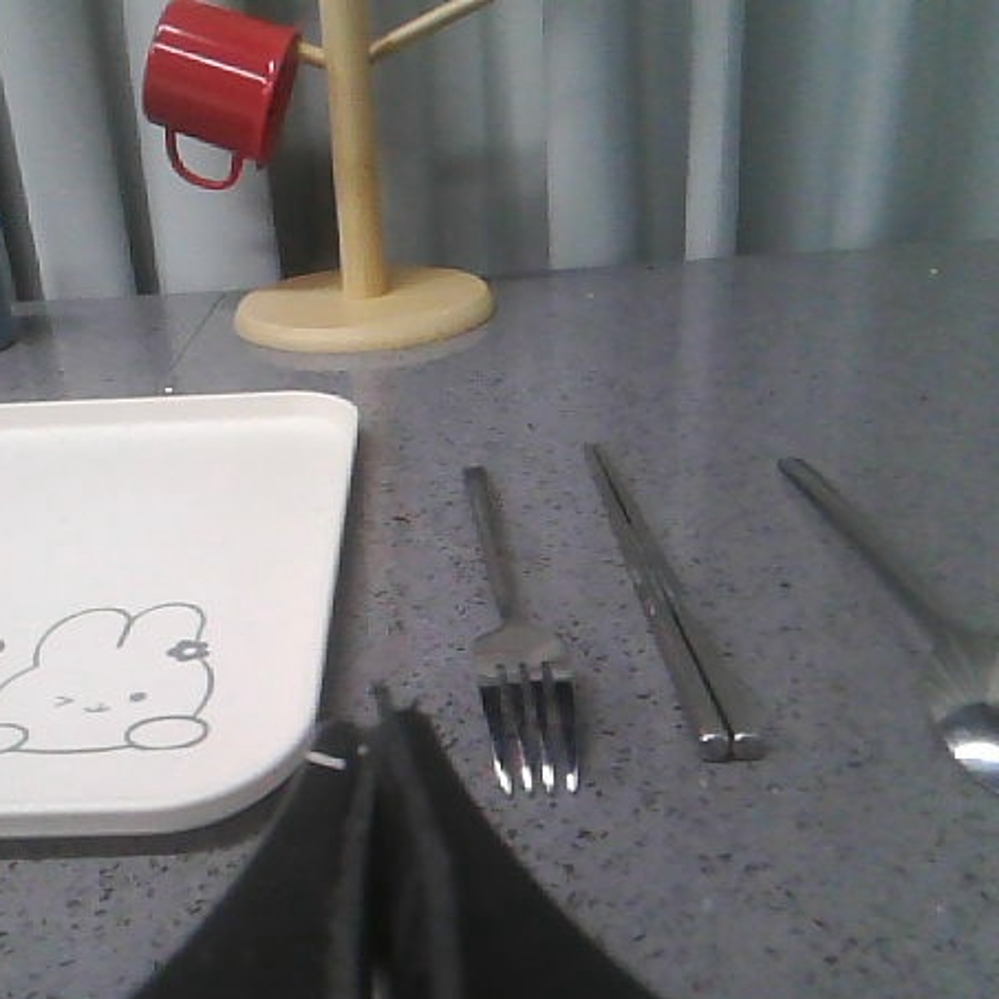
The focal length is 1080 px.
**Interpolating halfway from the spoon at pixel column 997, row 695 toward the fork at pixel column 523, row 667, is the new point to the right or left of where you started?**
left

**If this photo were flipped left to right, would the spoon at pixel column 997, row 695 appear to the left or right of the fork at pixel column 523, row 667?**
left

